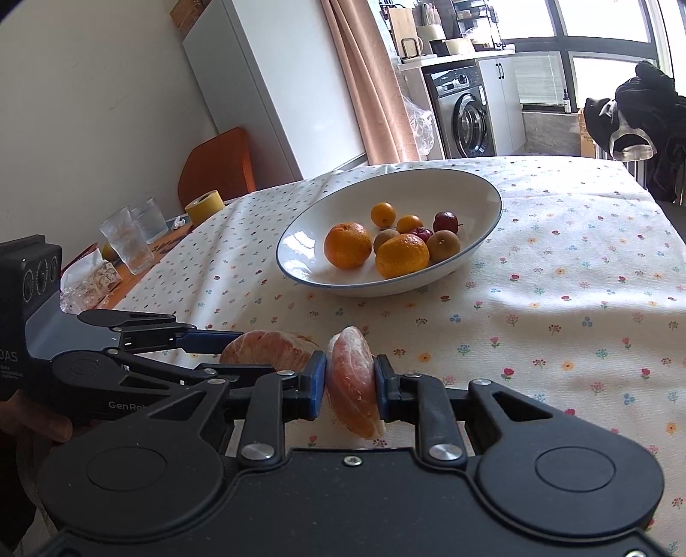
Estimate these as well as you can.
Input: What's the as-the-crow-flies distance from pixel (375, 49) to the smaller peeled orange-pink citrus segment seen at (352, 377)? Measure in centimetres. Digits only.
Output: 133.0
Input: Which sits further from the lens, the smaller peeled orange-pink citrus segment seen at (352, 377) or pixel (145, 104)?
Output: pixel (145, 104)
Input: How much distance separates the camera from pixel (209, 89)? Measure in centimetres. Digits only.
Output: 111.1
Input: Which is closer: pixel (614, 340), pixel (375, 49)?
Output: pixel (614, 340)
